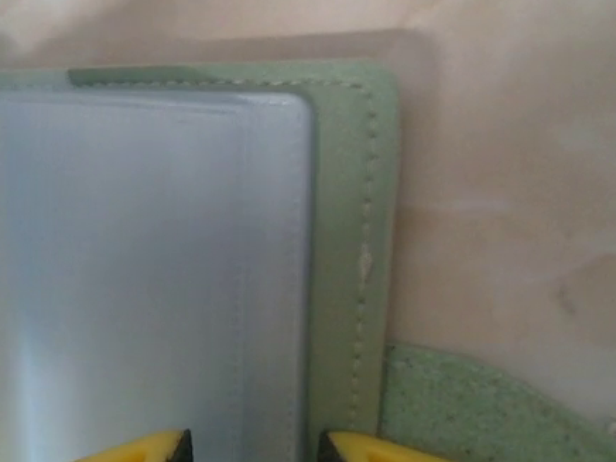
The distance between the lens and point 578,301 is 3.1 in.
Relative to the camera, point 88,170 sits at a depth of 3.6 in.
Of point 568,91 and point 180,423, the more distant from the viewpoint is point 180,423.
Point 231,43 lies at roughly 3.5 in from the camera.
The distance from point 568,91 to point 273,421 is 2.5 in.
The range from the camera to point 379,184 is 3.2 in.
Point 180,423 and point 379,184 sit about 2.1 in from each other.
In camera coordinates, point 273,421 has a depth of 3.5 in.
